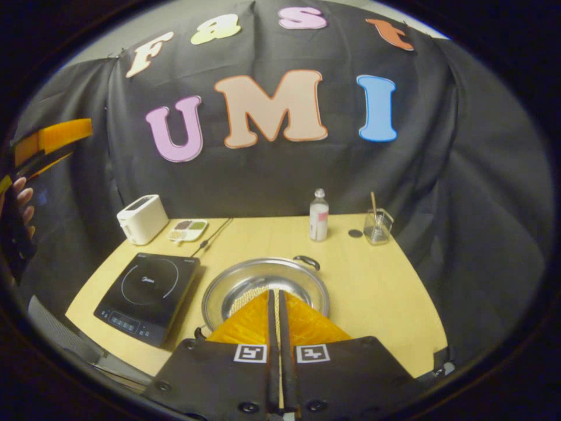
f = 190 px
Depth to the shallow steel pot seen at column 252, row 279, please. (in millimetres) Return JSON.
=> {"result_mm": 437}
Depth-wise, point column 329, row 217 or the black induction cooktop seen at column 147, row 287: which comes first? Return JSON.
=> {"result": "black induction cooktop seen at column 147, row 287"}
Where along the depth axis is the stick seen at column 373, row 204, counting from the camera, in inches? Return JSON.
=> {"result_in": 23.3}
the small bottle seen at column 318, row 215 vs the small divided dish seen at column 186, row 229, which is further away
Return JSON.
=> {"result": "small divided dish"}
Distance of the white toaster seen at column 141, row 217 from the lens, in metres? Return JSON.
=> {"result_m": 0.582}
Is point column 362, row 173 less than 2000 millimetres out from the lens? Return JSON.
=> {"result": true}
